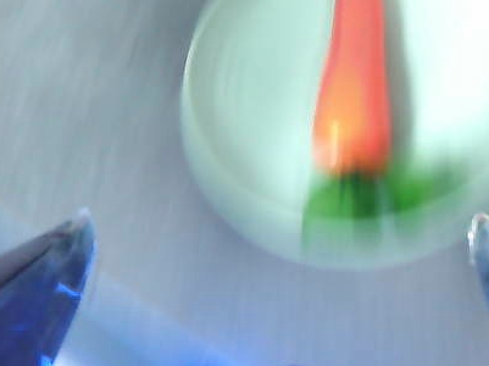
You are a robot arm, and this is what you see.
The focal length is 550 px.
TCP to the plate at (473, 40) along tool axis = 17.1 centimeters
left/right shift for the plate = right 9.9 centimeters
